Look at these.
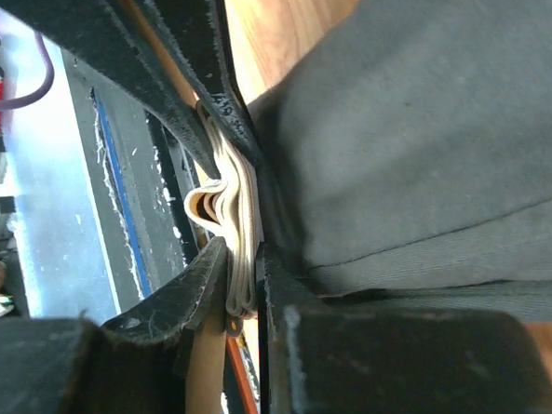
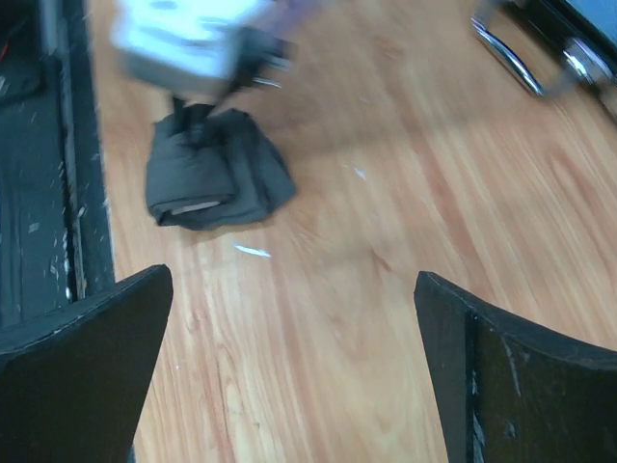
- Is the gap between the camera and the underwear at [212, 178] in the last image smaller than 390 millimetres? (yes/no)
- yes
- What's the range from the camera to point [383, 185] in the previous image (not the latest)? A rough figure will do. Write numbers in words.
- one hundred sixteen millimetres
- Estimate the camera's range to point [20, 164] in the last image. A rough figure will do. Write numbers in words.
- three hundred seventy-three millimetres
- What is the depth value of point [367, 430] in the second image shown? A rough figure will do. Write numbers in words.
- two hundred seventy-three millimetres
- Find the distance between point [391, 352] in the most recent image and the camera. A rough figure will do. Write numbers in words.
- two hundred eighty-eight millimetres
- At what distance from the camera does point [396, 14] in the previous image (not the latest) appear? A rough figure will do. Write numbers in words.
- one hundred one millimetres
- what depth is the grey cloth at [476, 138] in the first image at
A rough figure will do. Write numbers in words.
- ninety-two millimetres
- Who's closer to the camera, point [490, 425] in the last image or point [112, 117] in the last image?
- point [490, 425] in the last image
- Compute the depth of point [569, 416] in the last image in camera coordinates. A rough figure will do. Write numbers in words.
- sixty millimetres
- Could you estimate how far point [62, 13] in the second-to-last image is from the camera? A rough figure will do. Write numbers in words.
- eighty millimetres
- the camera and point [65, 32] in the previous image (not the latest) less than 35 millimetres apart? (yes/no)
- no
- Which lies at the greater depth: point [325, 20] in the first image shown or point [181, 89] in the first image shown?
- point [325, 20] in the first image shown
